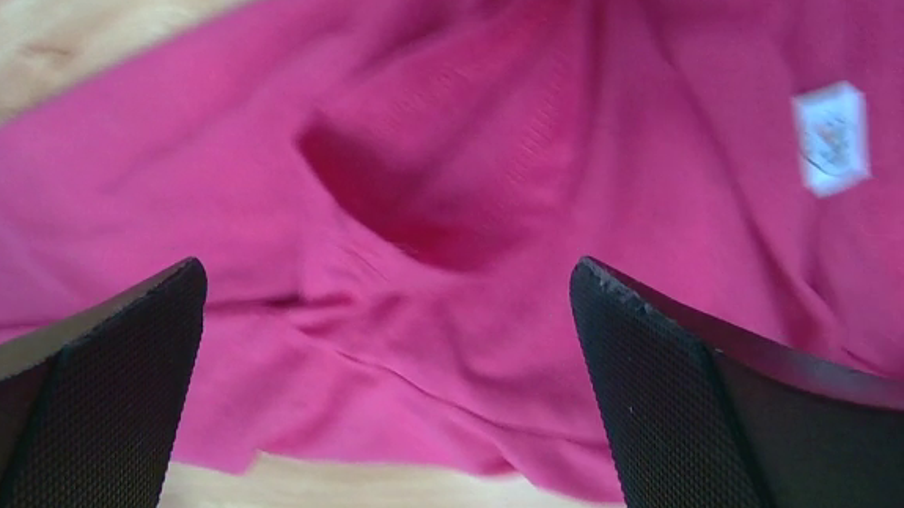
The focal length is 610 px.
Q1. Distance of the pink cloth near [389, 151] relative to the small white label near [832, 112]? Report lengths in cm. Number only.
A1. 13.2

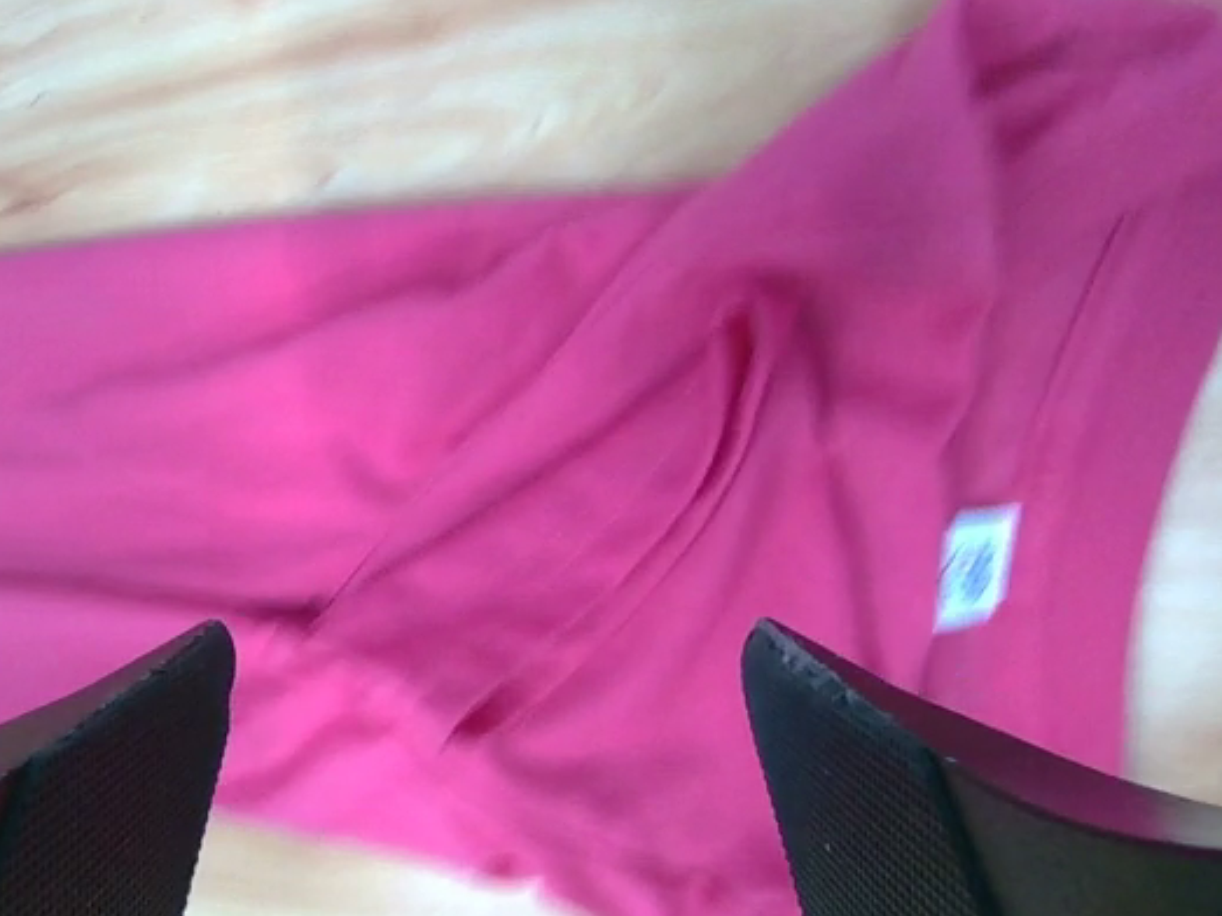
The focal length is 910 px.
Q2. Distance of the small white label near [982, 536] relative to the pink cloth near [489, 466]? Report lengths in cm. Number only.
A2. 12.6

